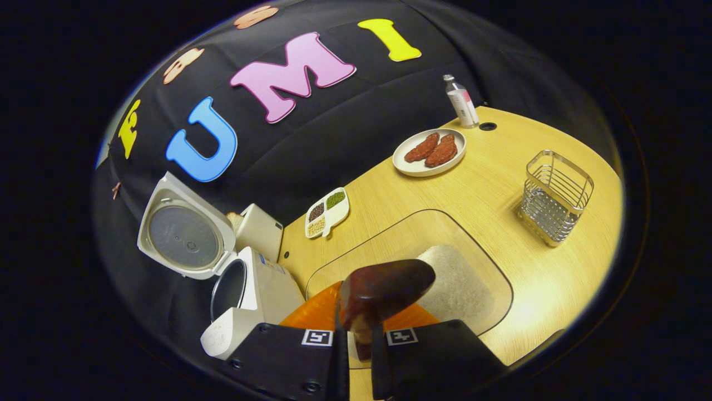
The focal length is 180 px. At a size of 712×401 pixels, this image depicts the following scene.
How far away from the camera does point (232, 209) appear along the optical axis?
0.587 metres

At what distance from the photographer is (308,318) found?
0.257 feet

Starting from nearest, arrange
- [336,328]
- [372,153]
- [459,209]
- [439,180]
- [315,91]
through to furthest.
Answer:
[336,328]
[459,209]
[439,180]
[315,91]
[372,153]

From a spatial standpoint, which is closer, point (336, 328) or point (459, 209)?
point (336, 328)

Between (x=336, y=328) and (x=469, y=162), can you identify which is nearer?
(x=336, y=328)

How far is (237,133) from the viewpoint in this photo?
0.452m

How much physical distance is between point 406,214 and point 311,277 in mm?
261

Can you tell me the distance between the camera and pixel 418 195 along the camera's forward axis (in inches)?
14.37

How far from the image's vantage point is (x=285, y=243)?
1.786 ft

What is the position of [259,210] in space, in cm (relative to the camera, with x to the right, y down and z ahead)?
(-32.9, 2.1, 53.6)

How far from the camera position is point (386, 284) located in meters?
0.065

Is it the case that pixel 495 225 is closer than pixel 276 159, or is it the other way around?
pixel 495 225

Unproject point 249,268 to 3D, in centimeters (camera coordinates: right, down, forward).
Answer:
(-18.2, 12.0, 24.3)

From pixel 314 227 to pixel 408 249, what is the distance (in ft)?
0.941

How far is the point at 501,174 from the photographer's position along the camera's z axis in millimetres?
261

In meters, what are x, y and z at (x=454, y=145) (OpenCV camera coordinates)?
(0.248, -0.172, 0.383)

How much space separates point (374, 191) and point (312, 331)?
1.386ft

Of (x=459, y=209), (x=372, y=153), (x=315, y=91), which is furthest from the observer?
(x=372, y=153)

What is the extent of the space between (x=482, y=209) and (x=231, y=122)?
0.731 m

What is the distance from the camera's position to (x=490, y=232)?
0.214 meters

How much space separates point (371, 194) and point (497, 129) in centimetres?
42.7

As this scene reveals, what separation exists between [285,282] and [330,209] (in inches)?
10.70

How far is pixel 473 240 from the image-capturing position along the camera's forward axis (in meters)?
0.226
